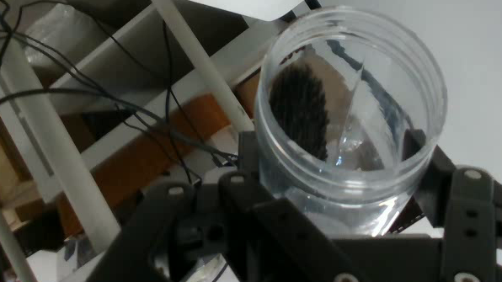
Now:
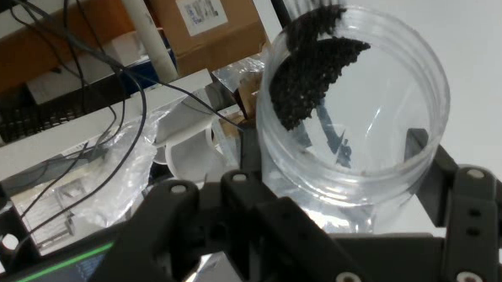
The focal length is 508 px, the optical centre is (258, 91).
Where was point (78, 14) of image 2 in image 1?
[181, 116]
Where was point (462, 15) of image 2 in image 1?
out of view
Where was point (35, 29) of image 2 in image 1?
[144, 138]
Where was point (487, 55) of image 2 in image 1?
out of view
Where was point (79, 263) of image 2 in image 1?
out of view
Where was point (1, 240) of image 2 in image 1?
out of view
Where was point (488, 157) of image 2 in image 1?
out of view
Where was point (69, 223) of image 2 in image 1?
out of view
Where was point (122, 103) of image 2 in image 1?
hidden
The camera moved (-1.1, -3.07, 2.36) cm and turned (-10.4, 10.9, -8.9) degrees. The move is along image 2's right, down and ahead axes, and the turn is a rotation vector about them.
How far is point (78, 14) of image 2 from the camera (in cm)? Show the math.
Match in image 1: (181, 116)
Lens distortion: small
Corrected for the turn = (181, 116) rotated by (10.4, -10.9, 8.9) degrees = (81, 2)
Disparity in y = 2 - 14 = -12 px
Pixels from centre = 2 - 91 = -89 px
Depth = (focal length · move down - pixels from centre · move ahead) / disparity = (508 · (-3.07) - (-89) · 2.36) / (-12) = (-1559.56 - (-210.04)) / (-12) = -1349.52 / (-12) = 112.5 cm
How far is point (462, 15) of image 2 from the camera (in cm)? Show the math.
Match in image 1: out of view, so can't triangulate
Estimated depth ≈ 92.2 cm
